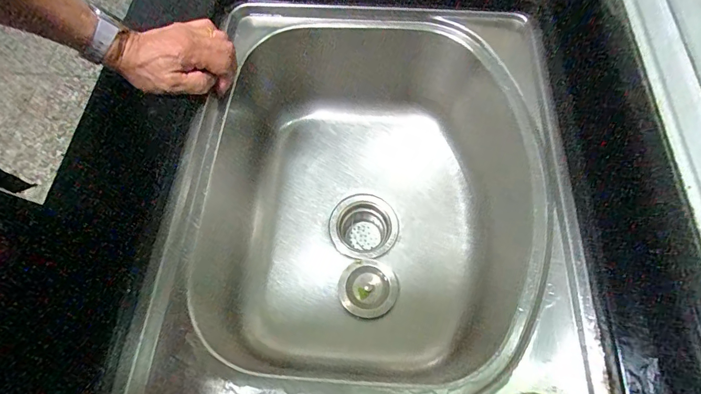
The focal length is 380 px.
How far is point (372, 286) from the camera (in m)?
0.55
